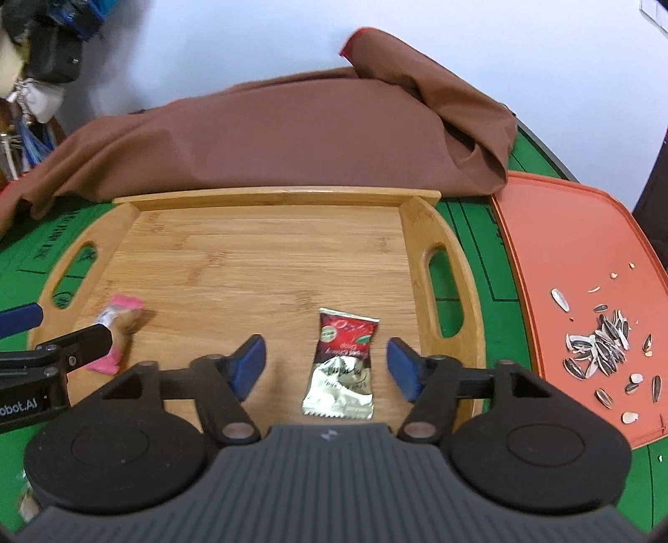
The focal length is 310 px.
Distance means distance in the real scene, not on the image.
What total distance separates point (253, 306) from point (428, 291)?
0.131 m

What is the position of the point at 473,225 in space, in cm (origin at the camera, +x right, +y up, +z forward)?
(15.2, 4.3, 30.4)

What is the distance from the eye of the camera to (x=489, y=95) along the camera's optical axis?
2.207 feet

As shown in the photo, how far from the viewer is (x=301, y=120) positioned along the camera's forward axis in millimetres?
351

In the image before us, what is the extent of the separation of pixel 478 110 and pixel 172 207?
0.417 meters

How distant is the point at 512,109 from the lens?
687mm

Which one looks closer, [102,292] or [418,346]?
[418,346]

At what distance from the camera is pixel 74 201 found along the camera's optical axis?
1.226 ft

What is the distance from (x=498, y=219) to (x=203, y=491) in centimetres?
34.0

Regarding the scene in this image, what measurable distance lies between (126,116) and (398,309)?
47.2 cm

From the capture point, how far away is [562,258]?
0.850 ft

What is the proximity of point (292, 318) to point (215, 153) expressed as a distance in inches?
8.99

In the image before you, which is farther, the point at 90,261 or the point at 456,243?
the point at 90,261

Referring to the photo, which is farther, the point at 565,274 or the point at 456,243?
the point at 565,274

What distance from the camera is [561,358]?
0.189 meters

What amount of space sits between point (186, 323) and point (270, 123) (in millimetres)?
257

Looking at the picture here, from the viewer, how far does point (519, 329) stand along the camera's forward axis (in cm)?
21.6

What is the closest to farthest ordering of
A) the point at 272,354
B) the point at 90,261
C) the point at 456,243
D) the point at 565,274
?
the point at 272,354 → the point at 456,243 → the point at 565,274 → the point at 90,261

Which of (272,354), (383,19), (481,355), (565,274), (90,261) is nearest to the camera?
(481,355)

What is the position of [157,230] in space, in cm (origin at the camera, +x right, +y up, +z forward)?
(-18.4, 3.8, 29.4)

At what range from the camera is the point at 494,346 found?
20.8 centimetres

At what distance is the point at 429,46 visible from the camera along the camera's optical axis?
60.9cm

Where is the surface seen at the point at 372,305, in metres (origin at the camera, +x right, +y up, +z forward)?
(0.031, -0.029, 0.225)
